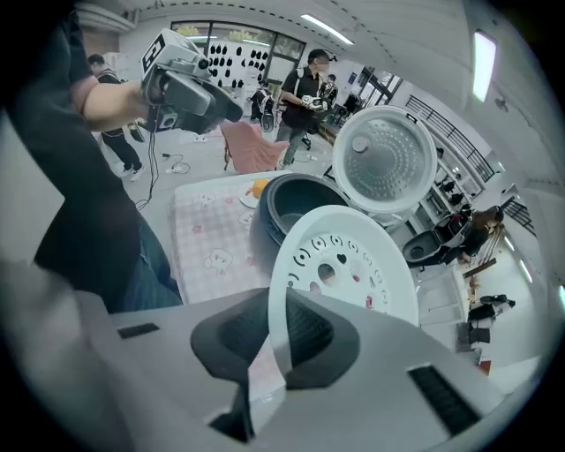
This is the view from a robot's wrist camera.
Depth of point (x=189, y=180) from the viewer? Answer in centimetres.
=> 149.3 centimetres.
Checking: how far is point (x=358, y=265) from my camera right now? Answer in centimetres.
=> 15.7 centimetres.
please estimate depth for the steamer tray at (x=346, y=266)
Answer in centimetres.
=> 15.3 centimetres.
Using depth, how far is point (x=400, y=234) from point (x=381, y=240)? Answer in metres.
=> 2.851 metres.
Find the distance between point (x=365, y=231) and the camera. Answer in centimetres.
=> 16.3 centimetres.
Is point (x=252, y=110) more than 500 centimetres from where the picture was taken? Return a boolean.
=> False
